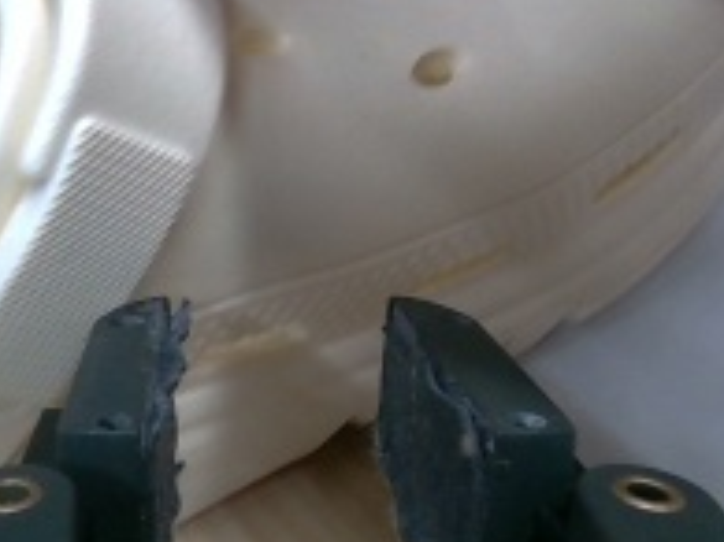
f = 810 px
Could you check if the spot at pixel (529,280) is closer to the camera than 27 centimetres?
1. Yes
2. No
1
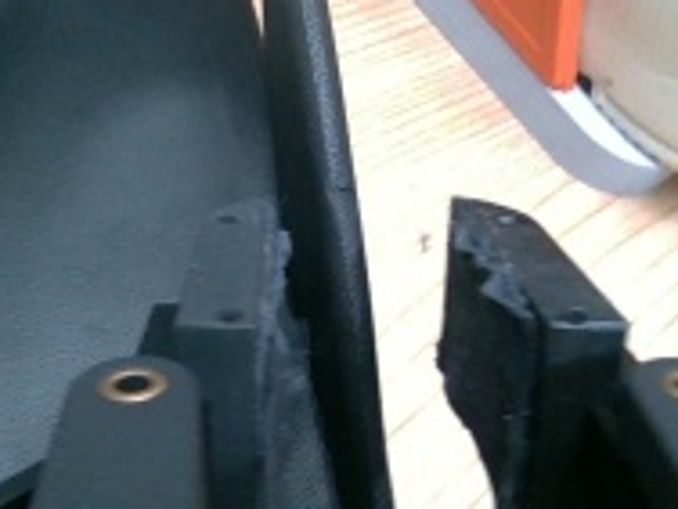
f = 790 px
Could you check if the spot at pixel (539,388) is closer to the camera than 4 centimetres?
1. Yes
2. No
2
